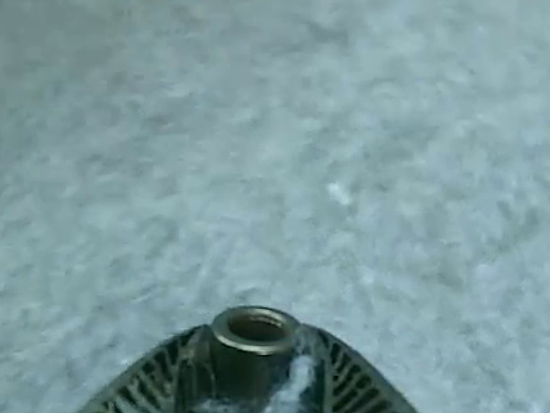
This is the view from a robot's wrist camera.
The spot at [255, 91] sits 9 in from the camera.
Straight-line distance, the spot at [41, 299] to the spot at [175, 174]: 3 in.
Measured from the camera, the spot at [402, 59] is 8 in away.
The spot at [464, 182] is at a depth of 7 in.
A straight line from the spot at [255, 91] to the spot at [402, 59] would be 2 in long.
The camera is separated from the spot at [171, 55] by 9 in.
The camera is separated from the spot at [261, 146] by 8 in.
